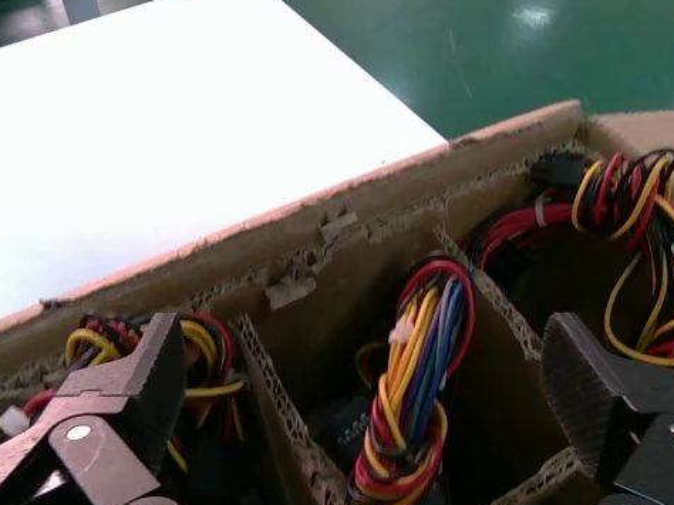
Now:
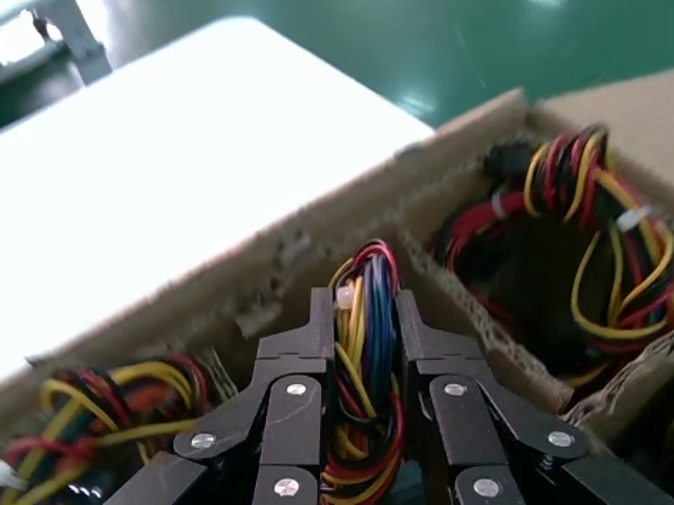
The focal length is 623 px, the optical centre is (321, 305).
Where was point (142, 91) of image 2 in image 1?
[136, 36]
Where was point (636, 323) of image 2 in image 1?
[670, 352]
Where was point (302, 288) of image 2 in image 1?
[338, 268]
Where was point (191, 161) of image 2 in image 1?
[180, 117]
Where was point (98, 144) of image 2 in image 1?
[83, 83]
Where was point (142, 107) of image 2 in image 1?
[134, 53]
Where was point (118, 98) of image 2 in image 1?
[113, 39]
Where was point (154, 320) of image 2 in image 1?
[183, 278]
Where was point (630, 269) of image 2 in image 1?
out of view
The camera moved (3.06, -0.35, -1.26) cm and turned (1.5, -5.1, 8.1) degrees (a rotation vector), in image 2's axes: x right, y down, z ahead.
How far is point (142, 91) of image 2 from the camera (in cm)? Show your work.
Same point in image 1: (136, 36)
Lens distortion: small
With the camera's turn undone = (136, 36) rotated by (-1.5, 5.1, -8.1) degrees = (163, 85)
Parallax in x = 163 − 142 = 21 px
Pixels from centre = 163 − 321 = -158 px
Depth = (focal length × move right − pixels from centre × move ahead) ÷ parallax = (623 × 3.06 − (-158) × (-1.26)) ÷ 21 = (1906.38 − 199.08) ÷ 21 = 1707.3 ÷ 21 = 81.3 cm
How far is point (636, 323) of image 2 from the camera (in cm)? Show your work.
Same point in image 1: (670, 352)
Lens distortion: small
With the camera's turn undone = (670, 352) rotated by (-1.5, 5.1, -8.1) degrees = (752, 315)
Parallax in x = 752 − 636 = 116 px
Pixels from centre = 752 − 321 = 431 px
Depth = (focal length × move right − pixels from centre × move ahead) ÷ parallax = (623 × 3.06 − 431 × (-1.26)) ÷ 116 = (1906.38 − (-543.06)) ÷ 116 = 2449.44 ÷ 116 = 21.1 cm
